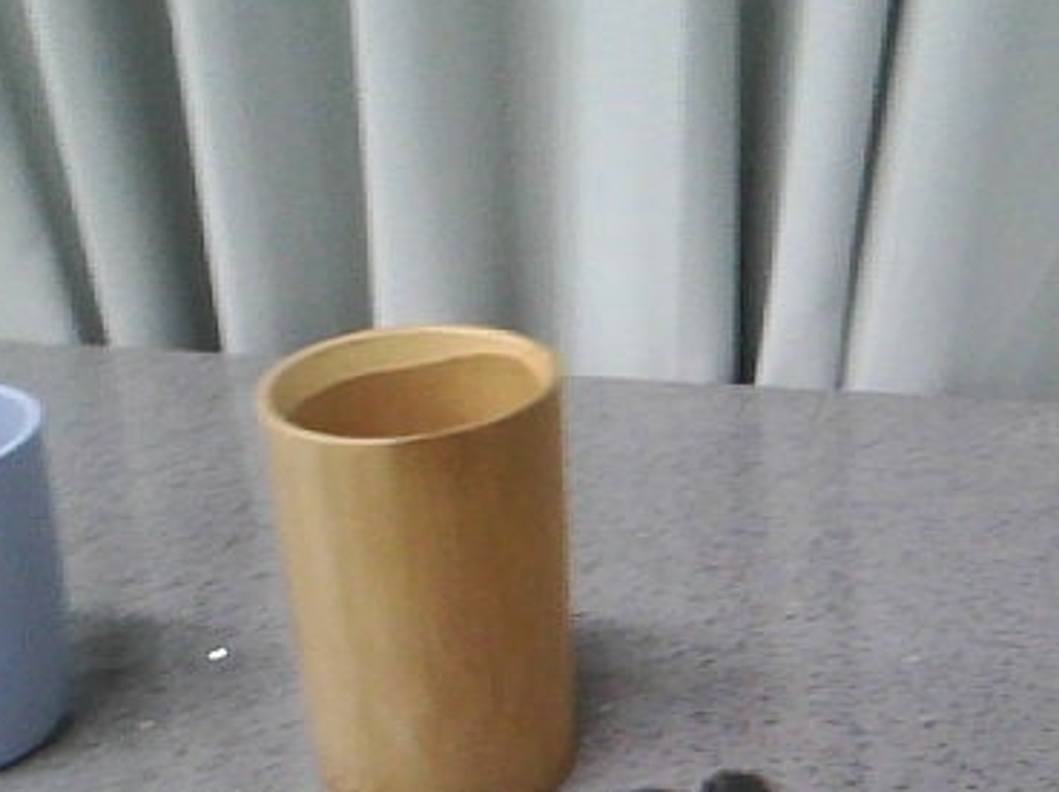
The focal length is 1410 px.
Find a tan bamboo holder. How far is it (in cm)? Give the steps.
Position in the image: (397, 586)
Endpoints: (291, 593), (565, 572)
Size in the image = sqrt((565 - 291)^2 + (593 - 572)^2) = 275 px
Real size: about 7.4 cm
Distance from the camera = focal length * real size / size in the image = 1410 * 7.4 / 275 = 37.9 cm
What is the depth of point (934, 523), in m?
0.575
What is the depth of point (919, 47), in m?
0.620
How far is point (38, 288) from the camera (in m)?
0.745
